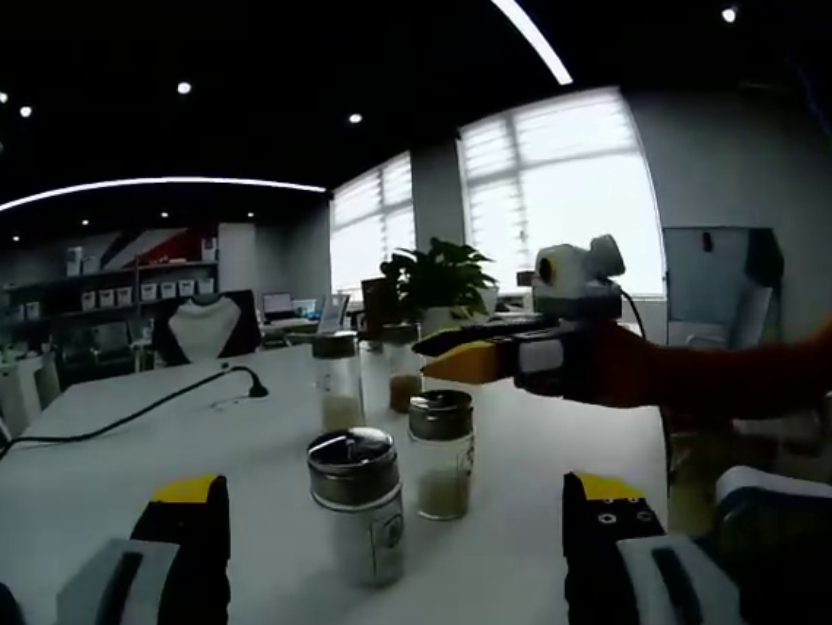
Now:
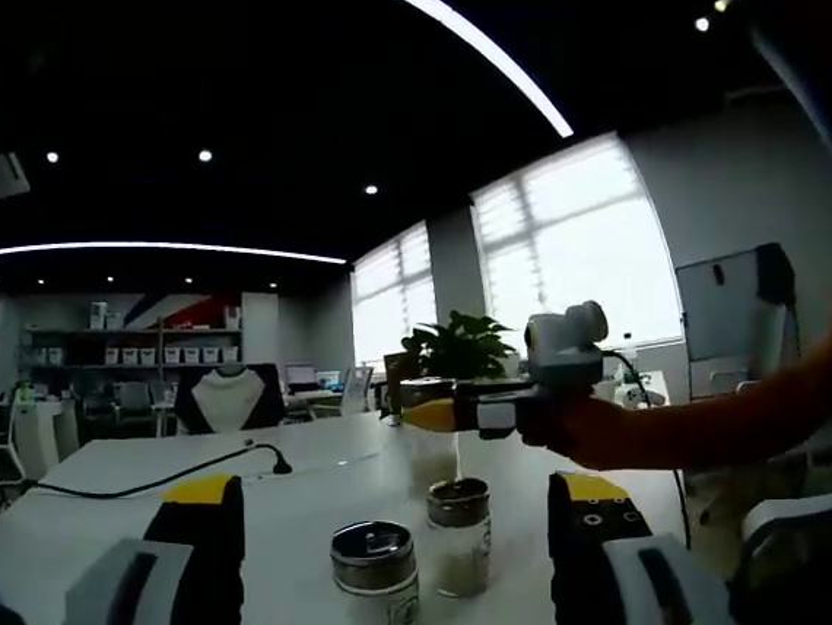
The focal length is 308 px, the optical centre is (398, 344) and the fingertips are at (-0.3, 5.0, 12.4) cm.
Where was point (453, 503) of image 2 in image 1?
[436, 412]
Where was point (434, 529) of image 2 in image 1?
[416, 443]
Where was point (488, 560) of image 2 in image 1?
[470, 479]
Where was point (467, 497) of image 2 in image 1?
[451, 406]
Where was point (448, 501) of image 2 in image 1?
[432, 410]
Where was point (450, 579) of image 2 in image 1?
[432, 499]
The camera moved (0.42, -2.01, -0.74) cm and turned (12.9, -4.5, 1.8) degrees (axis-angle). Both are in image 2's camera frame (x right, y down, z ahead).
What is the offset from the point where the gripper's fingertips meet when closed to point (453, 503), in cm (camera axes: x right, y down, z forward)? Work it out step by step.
Match in image 1: (436, 412)
Lens distortion: too large to triangulate
Estimated depth ≈ 17.7 cm
Right of the camera ≈ 3.5 cm
Down from the camera ≈ 10.2 cm
From the fingertips = (right, down, depth) − fingertips = (3.5, 10.2, 17.7) − (-0.3, 5.0, 12.4) = (3.8, 5.2, 5.3) cm
Between the fingers? no
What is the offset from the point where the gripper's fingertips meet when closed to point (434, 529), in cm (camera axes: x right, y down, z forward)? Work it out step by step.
Match in image 1: (416, 443)
Lens distortion: too large to triangulate
Estimated depth ≈ 18.2 cm
Right of the camera ≈ 2.4 cm
Down from the camera ≈ 12.6 cm
From the fingertips = (right, down, depth) − fingertips = (2.4, 12.6, 18.2) − (-0.3, 5.0, 12.4) = (2.7, 7.6, 5.8) cm
Between the fingers? no
